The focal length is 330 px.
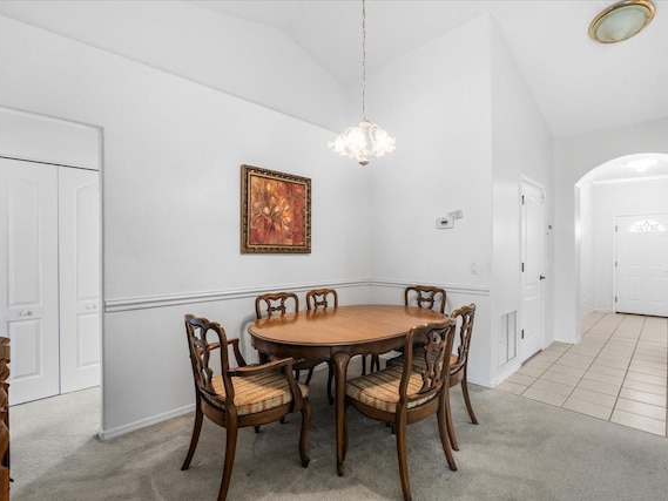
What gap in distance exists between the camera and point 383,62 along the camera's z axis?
12.8 feet

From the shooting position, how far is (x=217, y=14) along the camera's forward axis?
118 inches

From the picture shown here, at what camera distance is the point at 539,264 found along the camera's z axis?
4197 millimetres

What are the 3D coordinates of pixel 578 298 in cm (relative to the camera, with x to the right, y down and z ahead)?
(341, 67, 461)

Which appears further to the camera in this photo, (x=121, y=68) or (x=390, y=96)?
(x=390, y=96)

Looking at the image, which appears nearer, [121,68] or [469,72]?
[121,68]

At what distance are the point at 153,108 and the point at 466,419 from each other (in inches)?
132

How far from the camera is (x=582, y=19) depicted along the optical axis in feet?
9.41

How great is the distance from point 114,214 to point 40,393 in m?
1.95

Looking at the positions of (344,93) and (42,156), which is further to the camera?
(344,93)

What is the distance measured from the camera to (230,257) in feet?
9.90

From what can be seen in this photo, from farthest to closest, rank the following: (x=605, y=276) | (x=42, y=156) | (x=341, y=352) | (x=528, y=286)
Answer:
(x=605, y=276)
(x=528, y=286)
(x=42, y=156)
(x=341, y=352)

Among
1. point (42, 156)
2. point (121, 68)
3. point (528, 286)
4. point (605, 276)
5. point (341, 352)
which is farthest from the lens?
point (605, 276)

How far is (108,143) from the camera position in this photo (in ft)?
7.76

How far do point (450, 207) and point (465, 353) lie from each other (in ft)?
5.45

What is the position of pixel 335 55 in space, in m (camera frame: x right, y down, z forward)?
(0.01, -2.21, 3.79)

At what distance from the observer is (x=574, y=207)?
177 inches

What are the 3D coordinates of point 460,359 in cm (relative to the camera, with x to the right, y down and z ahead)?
(84, 72, 220)

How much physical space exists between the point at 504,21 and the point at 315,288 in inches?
125

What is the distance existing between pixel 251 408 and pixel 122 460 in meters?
1.02

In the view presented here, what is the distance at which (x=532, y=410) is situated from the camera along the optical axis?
104 inches

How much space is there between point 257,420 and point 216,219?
68.0 inches

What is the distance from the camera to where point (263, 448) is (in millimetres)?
2188
